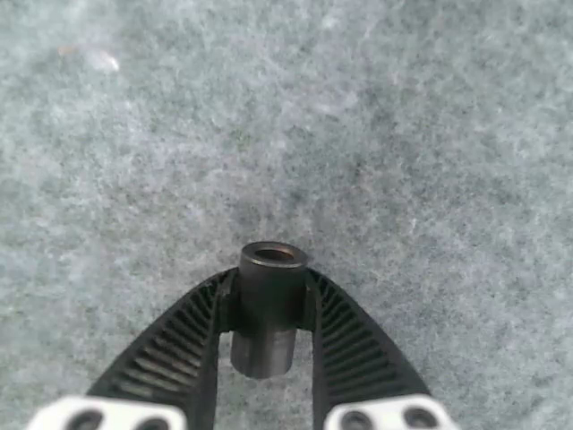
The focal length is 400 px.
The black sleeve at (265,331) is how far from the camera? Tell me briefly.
Maybe 0.106 m.
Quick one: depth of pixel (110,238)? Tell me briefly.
About 0.117 m.
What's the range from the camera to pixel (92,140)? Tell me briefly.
Roughly 0.113 m from the viewpoint.
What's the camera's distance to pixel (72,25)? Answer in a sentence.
I'd say 0.109 m.
